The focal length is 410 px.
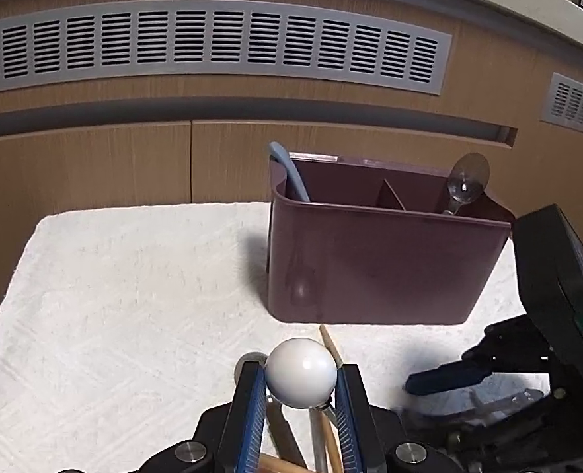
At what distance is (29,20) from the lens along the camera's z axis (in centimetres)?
30.2

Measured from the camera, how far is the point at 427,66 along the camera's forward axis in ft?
1.415

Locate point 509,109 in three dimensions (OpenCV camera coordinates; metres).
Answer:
(0.299, -0.180, 0.486)

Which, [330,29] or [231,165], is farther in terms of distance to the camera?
[231,165]

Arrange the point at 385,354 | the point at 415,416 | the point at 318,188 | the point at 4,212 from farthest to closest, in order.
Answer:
the point at 4,212, the point at 318,188, the point at 385,354, the point at 415,416

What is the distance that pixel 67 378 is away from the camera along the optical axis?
0.229m

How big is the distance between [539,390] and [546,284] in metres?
0.198

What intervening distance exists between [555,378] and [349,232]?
0.157 meters

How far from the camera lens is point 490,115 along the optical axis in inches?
19.07

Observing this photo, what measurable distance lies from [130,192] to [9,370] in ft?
0.837

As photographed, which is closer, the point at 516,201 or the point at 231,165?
the point at 231,165

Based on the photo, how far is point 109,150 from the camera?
402 mm

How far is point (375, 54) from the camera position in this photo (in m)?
0.412

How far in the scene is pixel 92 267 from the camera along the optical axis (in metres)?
0.329

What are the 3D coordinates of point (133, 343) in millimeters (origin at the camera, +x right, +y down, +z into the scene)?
(-113, 75, 267)

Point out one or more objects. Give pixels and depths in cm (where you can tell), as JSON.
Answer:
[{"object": "maroon organizer", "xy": [383, 269], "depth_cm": 28.4}, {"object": "steel spoon", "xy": [249, 364]}, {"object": "blue-grey handle", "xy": [290, 170], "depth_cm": 30.3}]

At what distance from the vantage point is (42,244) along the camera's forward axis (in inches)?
13.50

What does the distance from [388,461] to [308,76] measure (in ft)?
1.322
